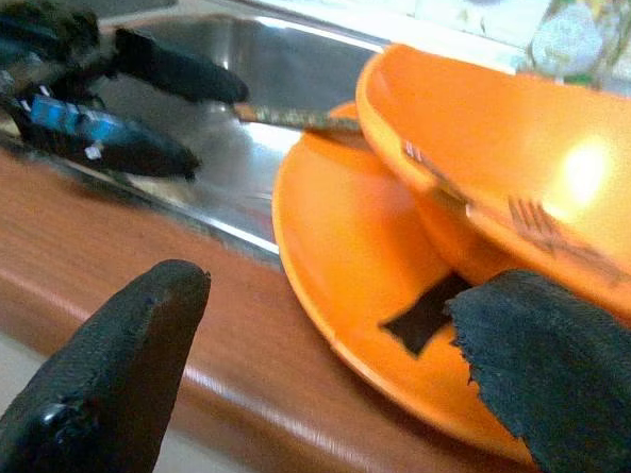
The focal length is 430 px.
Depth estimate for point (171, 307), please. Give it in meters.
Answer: Maybe 0.082 m.
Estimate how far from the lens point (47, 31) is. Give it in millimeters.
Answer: Looks like 191 mm.
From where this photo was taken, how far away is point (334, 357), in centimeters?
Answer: Point (334, 357) sits about 14.8 cm away.
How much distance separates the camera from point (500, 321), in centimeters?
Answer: Close to 8.1 cm.
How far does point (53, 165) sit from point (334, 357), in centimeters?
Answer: 16.4 cm
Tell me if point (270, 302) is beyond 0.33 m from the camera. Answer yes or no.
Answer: no
